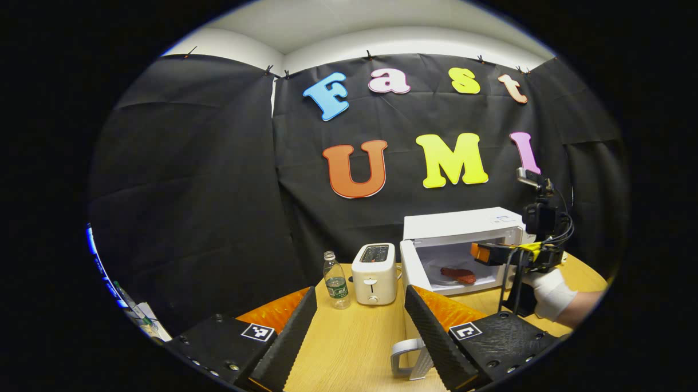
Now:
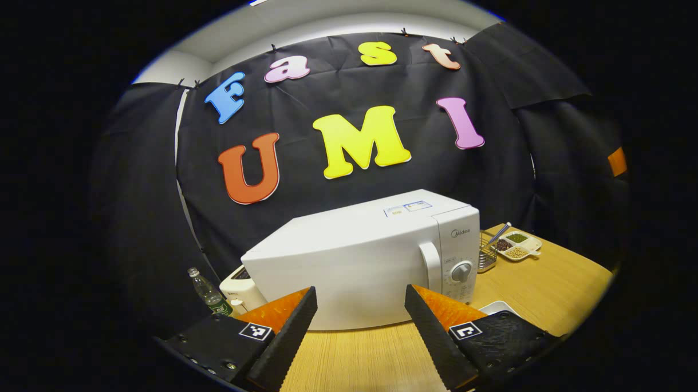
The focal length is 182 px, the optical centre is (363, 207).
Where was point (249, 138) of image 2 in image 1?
[357, 140]
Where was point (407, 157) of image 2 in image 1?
[486, 179]
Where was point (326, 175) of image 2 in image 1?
[425, 184]
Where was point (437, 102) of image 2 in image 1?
[510, 135]
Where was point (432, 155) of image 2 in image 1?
[502, 180]
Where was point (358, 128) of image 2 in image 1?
[452, 149]
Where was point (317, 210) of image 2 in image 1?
[413, 211]
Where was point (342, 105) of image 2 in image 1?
[439, 126]
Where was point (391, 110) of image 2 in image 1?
[476, 138]
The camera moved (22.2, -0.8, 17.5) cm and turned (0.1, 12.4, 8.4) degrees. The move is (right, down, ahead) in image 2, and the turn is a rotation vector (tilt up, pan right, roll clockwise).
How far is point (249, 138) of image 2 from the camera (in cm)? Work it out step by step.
Match in image 1: (357, 140)
Lens distortion: too large to triangulate
Depth by eye ≈ 60.2 cm
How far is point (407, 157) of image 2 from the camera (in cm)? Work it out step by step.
Match in image 1: (486, 179)
Lens distortion: too large to triangulate
Depth by eye ≈ 67.4 cm
